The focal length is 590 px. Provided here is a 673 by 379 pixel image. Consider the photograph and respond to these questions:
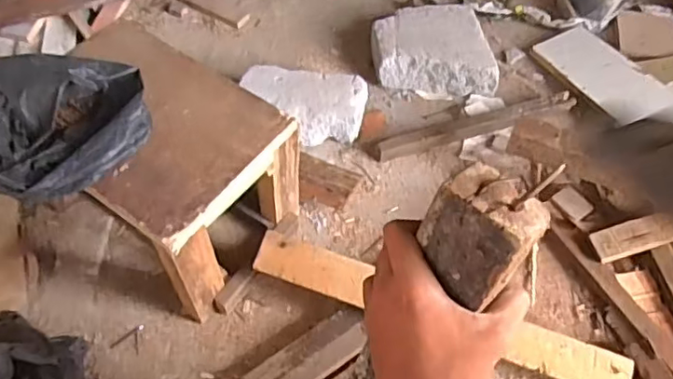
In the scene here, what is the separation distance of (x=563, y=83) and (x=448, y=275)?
0.800m

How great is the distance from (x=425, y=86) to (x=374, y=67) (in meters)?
0.115

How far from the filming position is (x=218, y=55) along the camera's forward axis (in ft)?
3.662

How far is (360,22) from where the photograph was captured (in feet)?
3.837

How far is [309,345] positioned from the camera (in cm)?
76.1

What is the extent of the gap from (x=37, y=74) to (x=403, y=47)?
23.70 inches

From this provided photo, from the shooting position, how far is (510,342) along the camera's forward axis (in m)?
0.747

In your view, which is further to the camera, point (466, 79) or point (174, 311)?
point (466, 79)

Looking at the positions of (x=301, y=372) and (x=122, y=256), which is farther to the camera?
(x=122, y=256)

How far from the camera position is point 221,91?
757 mm

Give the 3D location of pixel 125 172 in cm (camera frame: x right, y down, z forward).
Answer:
(-24.3, -2.0, 68.4)

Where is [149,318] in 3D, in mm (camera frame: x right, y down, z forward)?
(-256, 177, 813)

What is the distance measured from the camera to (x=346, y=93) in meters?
0.972

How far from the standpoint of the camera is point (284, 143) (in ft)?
2.479

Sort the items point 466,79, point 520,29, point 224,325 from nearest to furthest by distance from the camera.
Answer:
point 224,325
point 466,79
point 520,29

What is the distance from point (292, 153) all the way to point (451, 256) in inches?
17.30

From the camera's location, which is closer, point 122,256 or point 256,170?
point 256,170

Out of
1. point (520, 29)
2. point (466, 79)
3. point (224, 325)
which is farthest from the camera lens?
point (520, 29)

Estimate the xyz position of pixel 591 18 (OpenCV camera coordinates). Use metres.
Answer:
(0.498, -0.335, 1.147)

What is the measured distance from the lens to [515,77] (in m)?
1.096

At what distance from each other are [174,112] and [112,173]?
0.114m

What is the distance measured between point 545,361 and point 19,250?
0.743 metres

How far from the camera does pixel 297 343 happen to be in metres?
0.762
